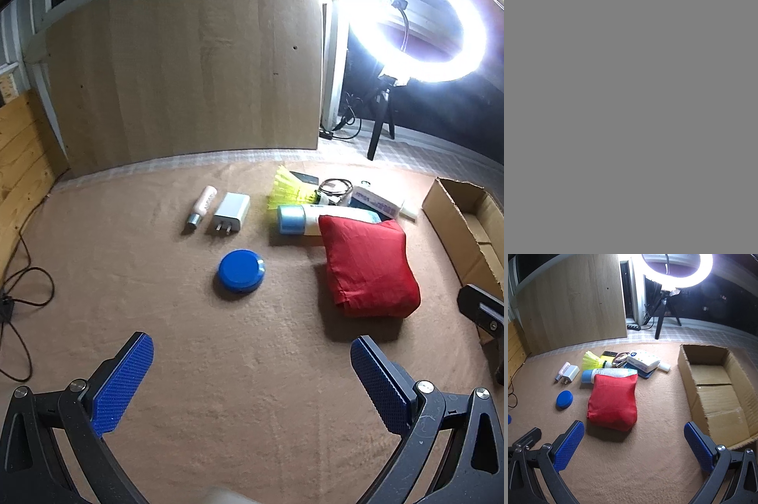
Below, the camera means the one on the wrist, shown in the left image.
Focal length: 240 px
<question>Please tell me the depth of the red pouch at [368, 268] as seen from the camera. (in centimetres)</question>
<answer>21.7 cm from the camera.</answer>
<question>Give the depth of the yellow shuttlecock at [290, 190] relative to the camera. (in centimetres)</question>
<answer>It's about 29.1 cm away.</answer>
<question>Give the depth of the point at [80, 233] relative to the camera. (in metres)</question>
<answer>I'd estimate 0.318 m.</answer>
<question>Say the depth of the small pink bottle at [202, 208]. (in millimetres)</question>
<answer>It's about 307 mm away.</answer>
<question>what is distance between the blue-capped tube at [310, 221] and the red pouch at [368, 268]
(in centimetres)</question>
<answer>Straight line: 9.1 cm.</answer>
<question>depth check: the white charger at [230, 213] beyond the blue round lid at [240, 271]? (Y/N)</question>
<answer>Y</answer>
